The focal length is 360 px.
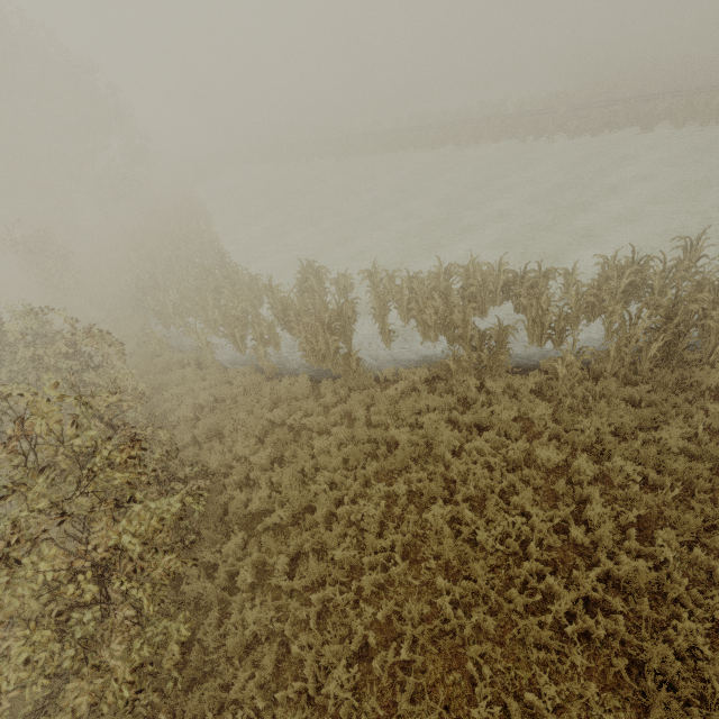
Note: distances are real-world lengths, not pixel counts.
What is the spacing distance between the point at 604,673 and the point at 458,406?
5.10 meters

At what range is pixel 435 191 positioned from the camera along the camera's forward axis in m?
24.1

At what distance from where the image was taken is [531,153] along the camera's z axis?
84.4ft

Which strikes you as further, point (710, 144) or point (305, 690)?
point (710, 144)

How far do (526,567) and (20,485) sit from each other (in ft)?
22.8

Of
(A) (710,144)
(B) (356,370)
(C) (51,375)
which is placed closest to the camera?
(C) (51,375)

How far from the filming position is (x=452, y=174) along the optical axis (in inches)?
1030

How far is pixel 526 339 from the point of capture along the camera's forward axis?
35.2 ft

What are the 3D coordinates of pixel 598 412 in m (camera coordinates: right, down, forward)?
(5.35, 1.20, 8.05)

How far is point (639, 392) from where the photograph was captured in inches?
316

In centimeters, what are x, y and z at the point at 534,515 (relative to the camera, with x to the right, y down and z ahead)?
(313, 279, 645)

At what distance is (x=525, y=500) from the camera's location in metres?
6.79

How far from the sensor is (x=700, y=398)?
7.72 metres

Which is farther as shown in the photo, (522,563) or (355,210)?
(355,210)

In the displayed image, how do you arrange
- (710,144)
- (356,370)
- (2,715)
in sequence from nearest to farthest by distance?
(2,715) < (356,370) < (710,144)

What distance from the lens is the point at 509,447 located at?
7348 mm
